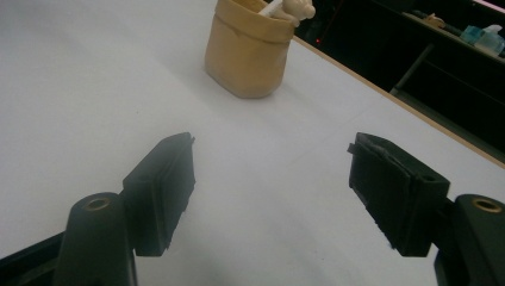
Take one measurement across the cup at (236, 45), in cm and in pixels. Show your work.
True span: about 7.7 cm
Endpoints: (208, 39), (286, 56)
Span in pixels = sqrt((286 - 208)^2 + (56 - 39)^2) = 80 px
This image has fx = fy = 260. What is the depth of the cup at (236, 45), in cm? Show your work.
Distance = focal length * true span / span in pixels = 260 * 7.7 / 80 = 25.0 cm
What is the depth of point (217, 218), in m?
0.148
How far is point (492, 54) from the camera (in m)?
0.945
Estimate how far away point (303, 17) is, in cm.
22.7
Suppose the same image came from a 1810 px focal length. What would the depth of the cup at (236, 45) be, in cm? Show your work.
Distance = focal length * true span / span in pixels = 1810 * 7.7 / 80 = 174.2 cm
